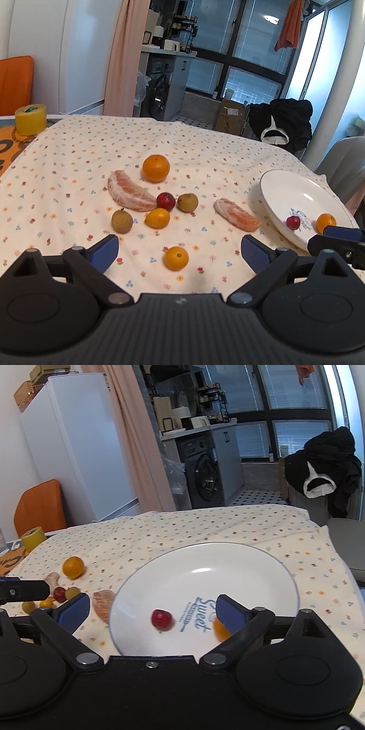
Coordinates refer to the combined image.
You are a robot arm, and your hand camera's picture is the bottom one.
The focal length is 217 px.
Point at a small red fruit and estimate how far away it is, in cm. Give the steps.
Position in the image: (161, 619)
Endpoints: (150, 620), (173, 620)
Span in pixels = 173 - 150 = 23 px
Real span ≈ 2.5 cm
Depth = focal length × real span / span in pixels = 217 × 2.5 / 23 = 23.6 cm
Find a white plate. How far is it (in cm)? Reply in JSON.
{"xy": [203, 579], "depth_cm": 28.5}
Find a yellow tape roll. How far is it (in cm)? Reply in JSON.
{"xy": [31, 538], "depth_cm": 60.1}
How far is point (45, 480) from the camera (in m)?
1.280
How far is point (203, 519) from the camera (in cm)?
47.0
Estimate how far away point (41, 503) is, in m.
1.213
